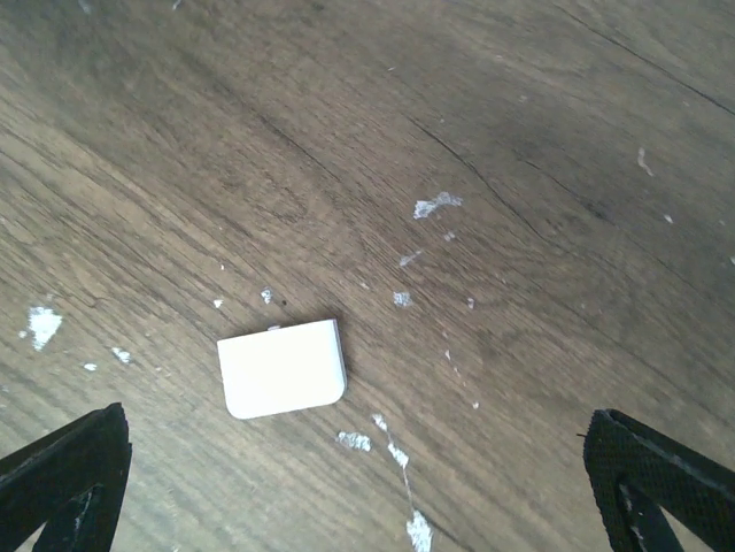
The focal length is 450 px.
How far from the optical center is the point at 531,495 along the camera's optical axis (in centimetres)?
19.3

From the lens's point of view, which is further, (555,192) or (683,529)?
(555,192)

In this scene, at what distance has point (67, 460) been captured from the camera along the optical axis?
7.1 cm

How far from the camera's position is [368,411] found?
20.2 centimetres

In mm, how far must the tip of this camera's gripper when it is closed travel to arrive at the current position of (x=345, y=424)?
112

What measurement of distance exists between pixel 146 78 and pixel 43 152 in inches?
2.54

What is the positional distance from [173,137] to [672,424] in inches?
10.47

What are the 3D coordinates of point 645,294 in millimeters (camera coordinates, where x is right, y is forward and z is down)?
(126, 199, 9)

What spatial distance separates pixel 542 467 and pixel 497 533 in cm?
3.4

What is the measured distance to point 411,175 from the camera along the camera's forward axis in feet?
0.69

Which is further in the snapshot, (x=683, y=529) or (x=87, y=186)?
(x=87, y=186)

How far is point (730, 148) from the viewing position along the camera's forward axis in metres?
0.20

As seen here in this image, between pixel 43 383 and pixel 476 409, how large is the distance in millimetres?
205

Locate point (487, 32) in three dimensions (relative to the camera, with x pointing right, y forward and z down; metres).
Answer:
(0.060, 0.216, -0.118)

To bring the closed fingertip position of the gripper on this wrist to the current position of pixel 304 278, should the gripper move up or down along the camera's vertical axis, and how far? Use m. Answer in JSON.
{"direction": "up", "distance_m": 0.033}

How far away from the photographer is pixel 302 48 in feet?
0.73

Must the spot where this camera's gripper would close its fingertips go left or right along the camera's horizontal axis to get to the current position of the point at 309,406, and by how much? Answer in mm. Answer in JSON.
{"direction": "left", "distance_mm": 26}

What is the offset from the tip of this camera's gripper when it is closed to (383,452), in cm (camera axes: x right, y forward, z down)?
(0.6, 10.4, 4.4)

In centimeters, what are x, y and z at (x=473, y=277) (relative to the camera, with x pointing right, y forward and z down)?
(4.9, 20.5, 0.1)

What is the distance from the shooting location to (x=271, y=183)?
21.6cm

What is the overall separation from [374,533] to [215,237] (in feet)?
0.50

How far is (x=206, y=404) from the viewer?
207 mm

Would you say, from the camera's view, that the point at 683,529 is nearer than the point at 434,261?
Yes

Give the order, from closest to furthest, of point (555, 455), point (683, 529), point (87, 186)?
point (683, 529) → point (555, 455) → point (87, 186)

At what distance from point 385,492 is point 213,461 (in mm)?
80

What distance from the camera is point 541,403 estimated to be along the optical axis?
19.7 cm

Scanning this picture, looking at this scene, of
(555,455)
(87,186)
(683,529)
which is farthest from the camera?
(87,186)
